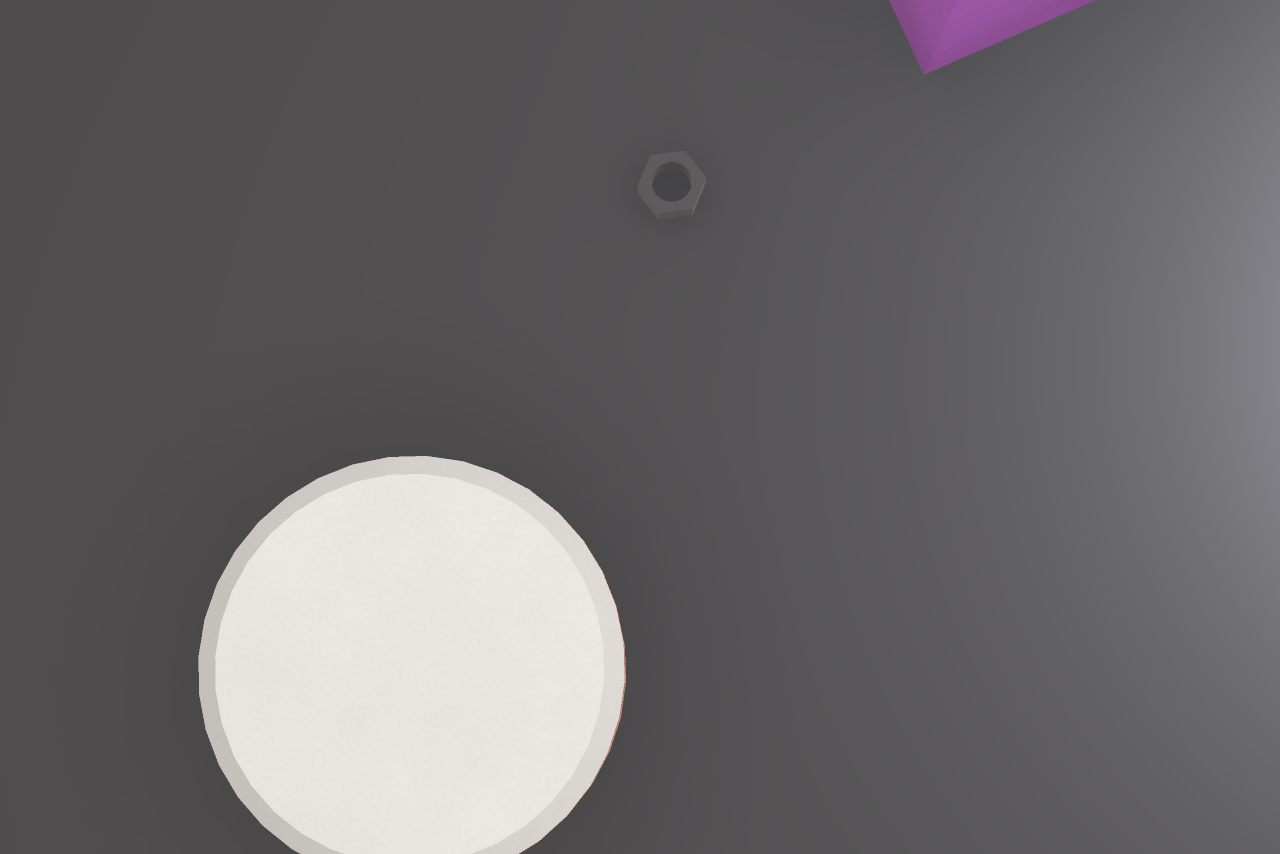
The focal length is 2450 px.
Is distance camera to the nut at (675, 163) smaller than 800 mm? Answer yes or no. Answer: yes
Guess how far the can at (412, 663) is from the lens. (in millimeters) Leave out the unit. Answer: 483
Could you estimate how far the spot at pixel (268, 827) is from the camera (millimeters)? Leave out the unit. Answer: 483
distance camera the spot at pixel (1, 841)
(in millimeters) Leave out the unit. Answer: 514
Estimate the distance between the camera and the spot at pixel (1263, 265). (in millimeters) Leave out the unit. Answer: 528
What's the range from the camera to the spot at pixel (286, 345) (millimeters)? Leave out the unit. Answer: 526
